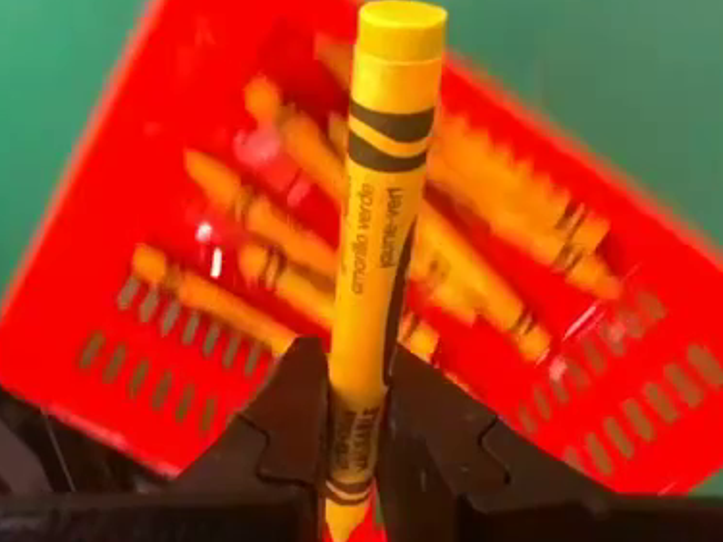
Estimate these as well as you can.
In terms of distance to the camera, which is greater: the yellow crayon at <382, 195> or the spot at <531, 271>?
the spot at <531, 271>
Distance of the spot at <274, 305> from the lens? Roughly is fine.
about 18 centimeters
From the camera's point of view, which is nearer: the spot at <662, 477> or the spot at <473, 367>?
the spot at <662, 477>
How far does the spot at <245, 373> lie from the point of view of this shot? Roughly is fine.
about 18 centimeters
The spot at <110, 108> — depth? Roughly is fine.
about 10 centimeters
More than 14 centimeters between the camera and the spot at <380, 259>?
nope
